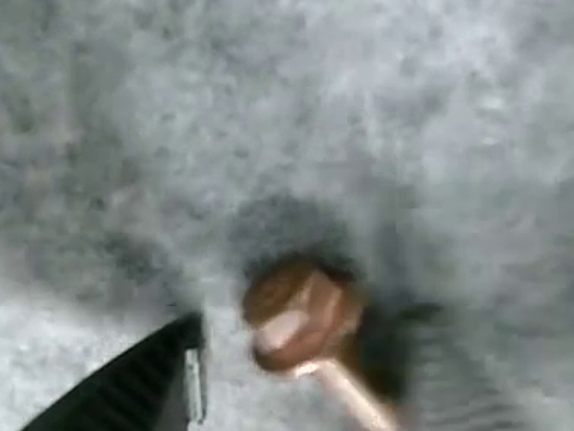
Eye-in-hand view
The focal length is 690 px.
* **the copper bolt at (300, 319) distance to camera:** 5 in
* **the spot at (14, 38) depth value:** 4 in
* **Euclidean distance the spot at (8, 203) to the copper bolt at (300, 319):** 2 in
